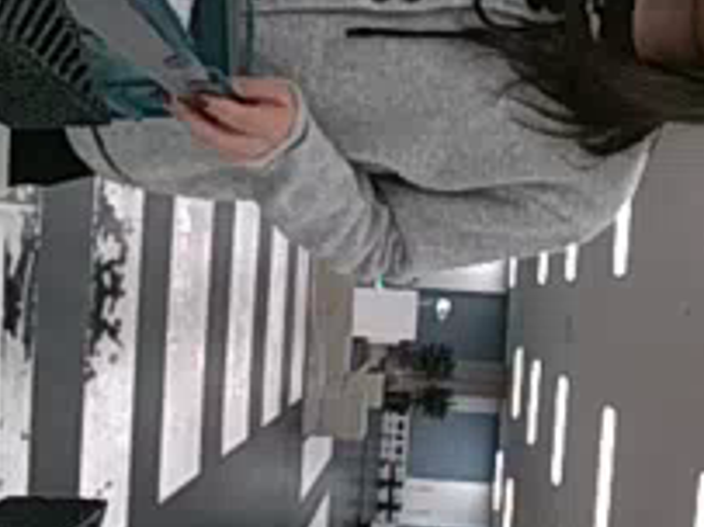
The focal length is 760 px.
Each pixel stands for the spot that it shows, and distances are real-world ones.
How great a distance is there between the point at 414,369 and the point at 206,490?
37.173 ft

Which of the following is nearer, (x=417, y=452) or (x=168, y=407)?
(x=168, y=407)

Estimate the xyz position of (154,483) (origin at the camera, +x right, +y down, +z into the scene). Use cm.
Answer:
(-82.9, 92.8, 312.7)

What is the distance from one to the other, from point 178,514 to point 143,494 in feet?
1.576

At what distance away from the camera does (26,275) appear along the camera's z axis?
2.105m

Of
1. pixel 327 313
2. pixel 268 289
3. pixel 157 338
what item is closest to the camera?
pixel 157 338

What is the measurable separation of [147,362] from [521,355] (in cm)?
1026.1

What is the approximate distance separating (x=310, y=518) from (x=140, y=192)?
17.177 ft

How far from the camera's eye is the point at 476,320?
1489.2 cm

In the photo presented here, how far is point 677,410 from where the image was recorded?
4603mm

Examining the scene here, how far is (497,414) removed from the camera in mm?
14713

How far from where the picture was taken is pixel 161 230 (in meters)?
3.099

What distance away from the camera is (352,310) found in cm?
801.3

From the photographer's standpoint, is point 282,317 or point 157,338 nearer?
point 157,338

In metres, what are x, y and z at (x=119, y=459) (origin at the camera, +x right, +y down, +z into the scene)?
(-0.863, 0.732, 2.776)

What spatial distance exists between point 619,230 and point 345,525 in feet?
20.924

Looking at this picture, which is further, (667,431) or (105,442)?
(667,431)

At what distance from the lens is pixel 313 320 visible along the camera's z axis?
6.747 metres

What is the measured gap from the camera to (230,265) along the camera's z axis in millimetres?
4100

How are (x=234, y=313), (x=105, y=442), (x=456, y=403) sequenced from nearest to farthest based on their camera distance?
(x=105, y=442), (x=234, y=313), (x=456, y=403)

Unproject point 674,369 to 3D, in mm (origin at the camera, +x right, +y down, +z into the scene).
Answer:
(2091, 687, 4780)

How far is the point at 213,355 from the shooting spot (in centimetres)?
389.0

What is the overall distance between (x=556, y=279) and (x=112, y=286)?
7.863 meters
